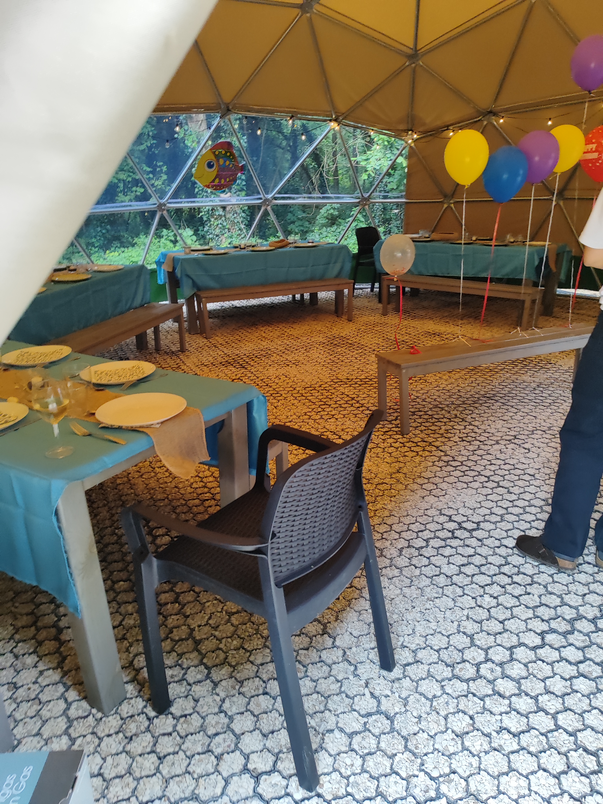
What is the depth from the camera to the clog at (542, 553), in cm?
226.9
